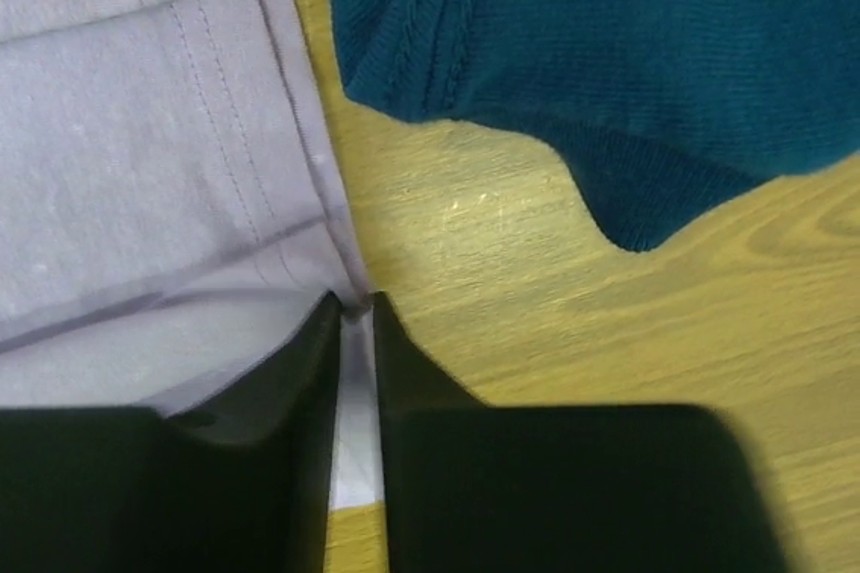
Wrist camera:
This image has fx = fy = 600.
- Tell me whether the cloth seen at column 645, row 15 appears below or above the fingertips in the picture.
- above
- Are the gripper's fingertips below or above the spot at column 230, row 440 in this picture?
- above
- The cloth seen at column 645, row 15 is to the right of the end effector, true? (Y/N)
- Y
